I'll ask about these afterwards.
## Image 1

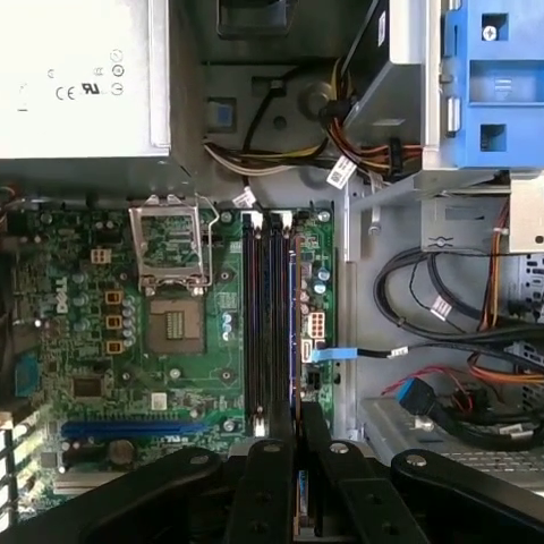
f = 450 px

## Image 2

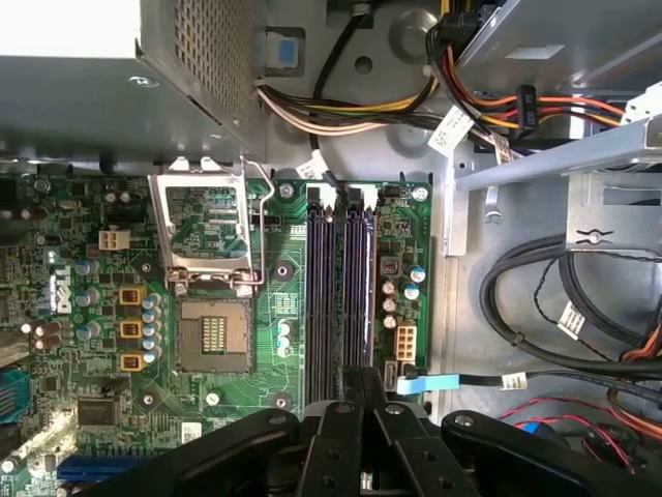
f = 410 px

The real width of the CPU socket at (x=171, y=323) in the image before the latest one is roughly 4.1 centimetres.
